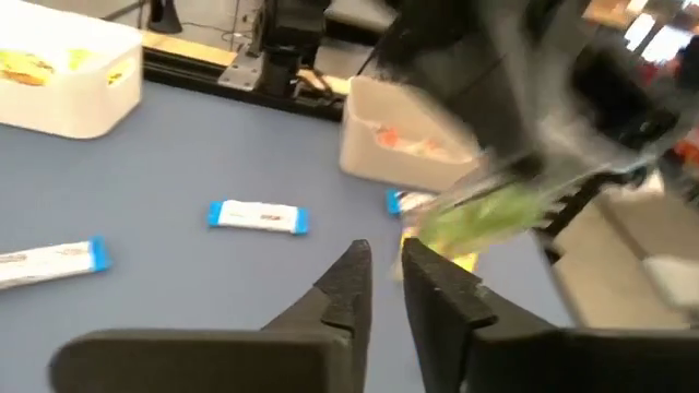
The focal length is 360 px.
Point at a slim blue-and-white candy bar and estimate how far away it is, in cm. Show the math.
Pixel: (232, 213)
Edge pixels: (209, 212), (308, 221)
Size in pixels = √((308 - 209)² + (221 - 212)²) = 99 px
True size ≈ 9.6 cm
Distance from the camera = focal length × true size / size in pixels = 360 × 9.6 / 99 = 34.9 cm
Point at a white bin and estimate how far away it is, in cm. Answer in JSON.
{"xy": [69, 102], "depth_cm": 34.6}
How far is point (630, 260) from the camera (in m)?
1.910
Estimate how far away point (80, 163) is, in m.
0.352
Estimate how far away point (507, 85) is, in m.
0.111
